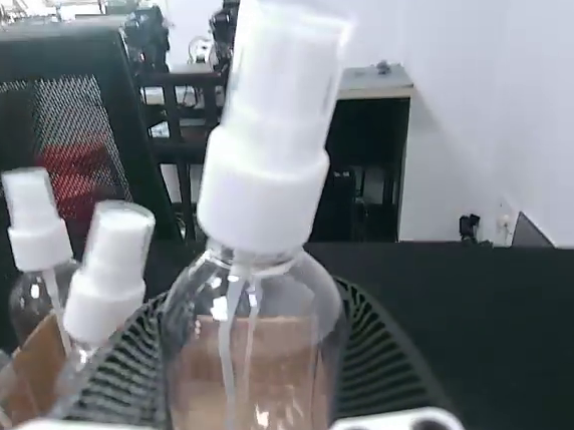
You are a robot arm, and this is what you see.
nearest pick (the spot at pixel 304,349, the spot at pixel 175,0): spot at pixel 304,349
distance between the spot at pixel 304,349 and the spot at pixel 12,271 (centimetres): 37.1
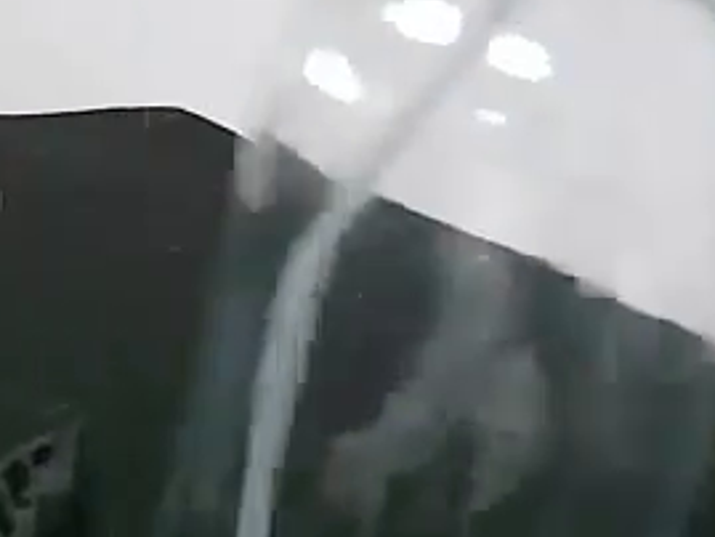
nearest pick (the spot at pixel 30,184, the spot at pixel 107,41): spot at pixel 30,184
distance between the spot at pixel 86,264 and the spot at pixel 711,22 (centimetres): 20.7
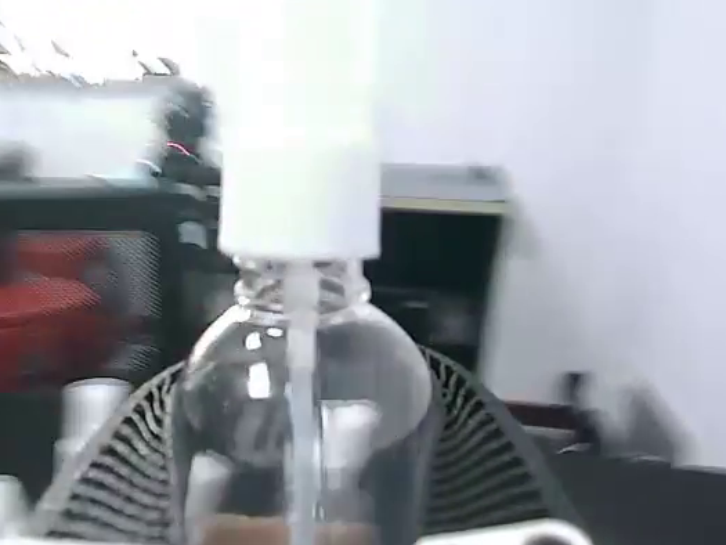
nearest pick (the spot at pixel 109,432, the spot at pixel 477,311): spot at pixel 109,432
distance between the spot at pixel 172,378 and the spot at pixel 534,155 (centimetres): 193.7
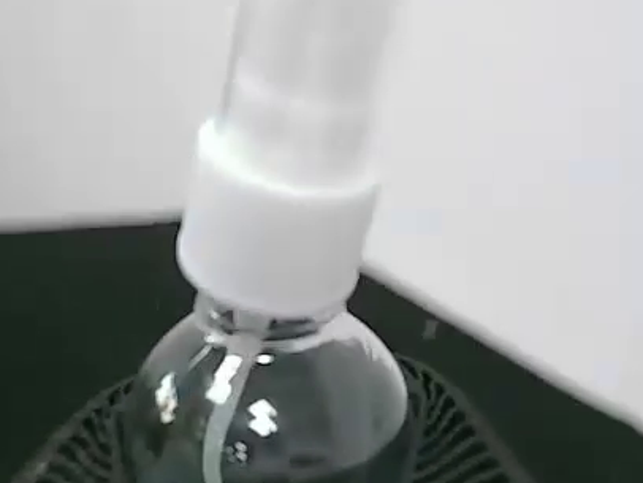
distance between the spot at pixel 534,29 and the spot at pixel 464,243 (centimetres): 12.6
